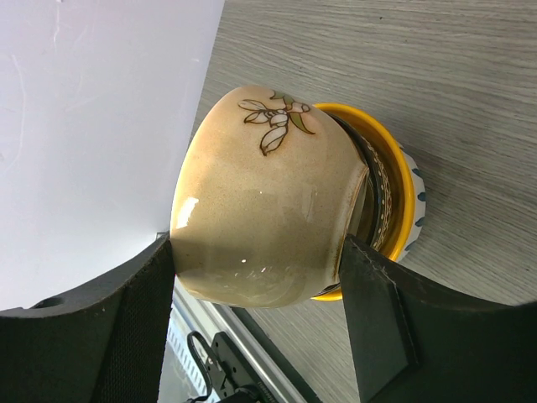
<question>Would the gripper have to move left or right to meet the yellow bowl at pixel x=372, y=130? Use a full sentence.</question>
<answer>Relative to the gripper, the yellow bowl at pixel x=372, y=130 is on the right.</answer>
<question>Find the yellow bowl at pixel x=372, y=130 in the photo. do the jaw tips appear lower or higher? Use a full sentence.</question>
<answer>In the photo, the jaw tips appear lower than the yellow bowl at pixel x=372, y=130.</answer>
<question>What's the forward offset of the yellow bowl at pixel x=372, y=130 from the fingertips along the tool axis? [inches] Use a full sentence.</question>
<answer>In the gripper's forward direction, the gap from the tips to the yellow bowl at pixel x=372, y=130 measures 2.6 in.</answer>
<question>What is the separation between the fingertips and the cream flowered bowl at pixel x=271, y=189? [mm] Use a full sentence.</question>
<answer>From the end effector fingertips to the cream flowered bowl at pixel x=271, y=189 it is 36 mm.</answer>
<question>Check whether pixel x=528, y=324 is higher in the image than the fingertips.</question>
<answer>No.</answer>
